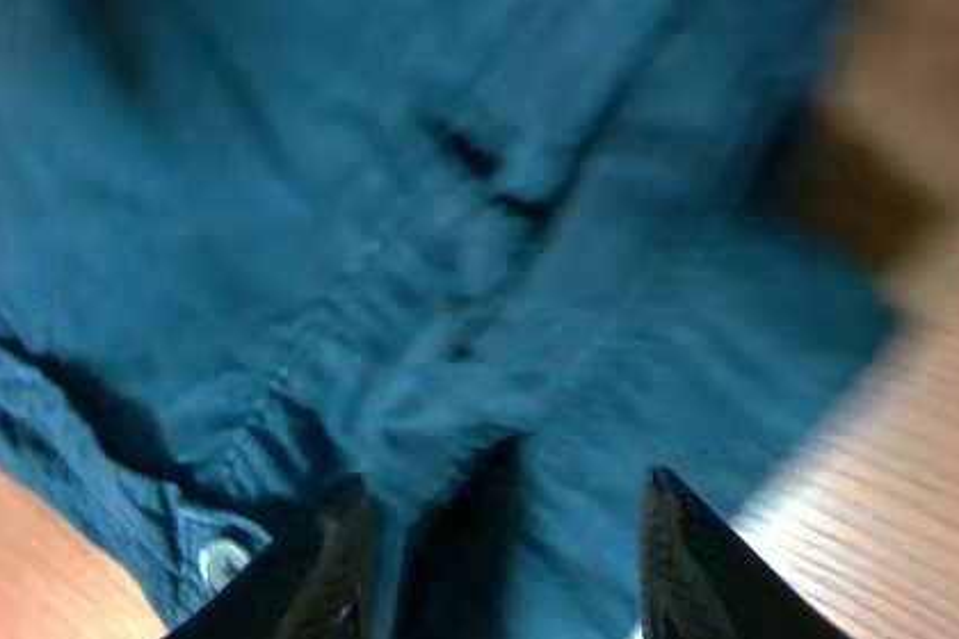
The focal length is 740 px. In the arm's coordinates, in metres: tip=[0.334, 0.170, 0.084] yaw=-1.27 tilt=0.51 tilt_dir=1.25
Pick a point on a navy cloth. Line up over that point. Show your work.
Navy cloth: pixel (373, 101)
Spot straight below the gripper: (652, 365)
Gap right in the picture ≈ -0.074 m
Gap up in the picture ≈ 0.061 m
Picture right, in the arm's axes = (cos(yaw), sin(yaw)) = (cos(-1.27), sin(-1.27)) = (0.296, -0.955)
Picture up, in the arm's axes = (-sin(yaw), cos(yaw)) = (0.955, 0.296)
Move = gap right × picture right + gap up × picture up = -0.074 × (0.296, -0.955) + 0.061 × (0.955, 0.296) = (0.036, 0.089) m
Target = tip + move = (0.334, 0.170) + (0.036, 0.089) = (0.370, 0.259) m
Distance to move = √(0.036² + 0.089²) = 0.096 m
Lined up already (within 0.02 m)? 0.096 ≥ 0.02, so no
